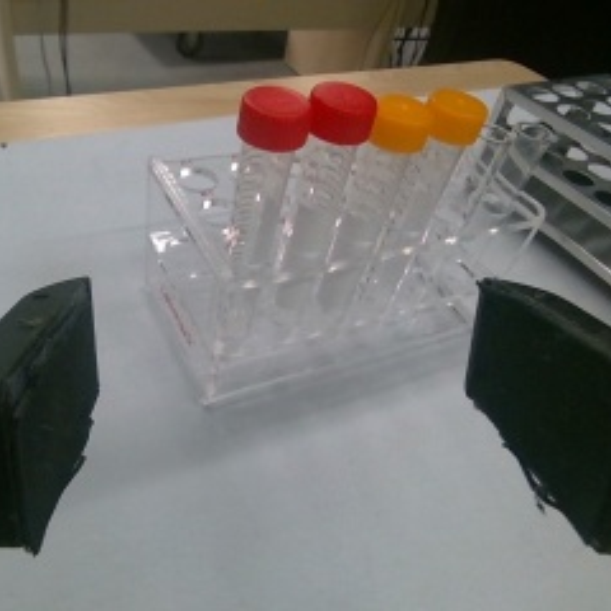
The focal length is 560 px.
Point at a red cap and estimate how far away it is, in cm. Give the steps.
Pixel: (273, 118)
Endpoints: (240, 119), (309, 119)
Size in pixels = 309 - 240 = 69 px
Physical size ≈ 2.0 cm
Depth = focal length * physical size / size in pixels = 560 * 2.0 / 69 = 16.2 cm
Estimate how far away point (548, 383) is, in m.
0.082
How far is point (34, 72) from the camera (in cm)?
200.8
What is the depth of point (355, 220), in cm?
20.6
